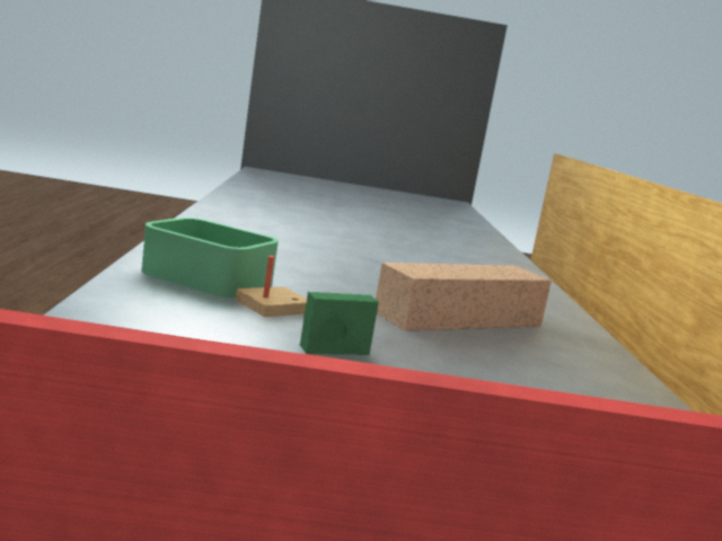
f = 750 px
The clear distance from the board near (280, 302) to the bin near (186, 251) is 0.8 centimeters.
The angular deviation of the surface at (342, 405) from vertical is 0°.
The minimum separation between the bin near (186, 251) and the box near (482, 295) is 13.6 centimeters.
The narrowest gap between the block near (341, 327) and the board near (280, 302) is 8.7 centimeters.
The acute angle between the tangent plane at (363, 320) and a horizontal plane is 90°.
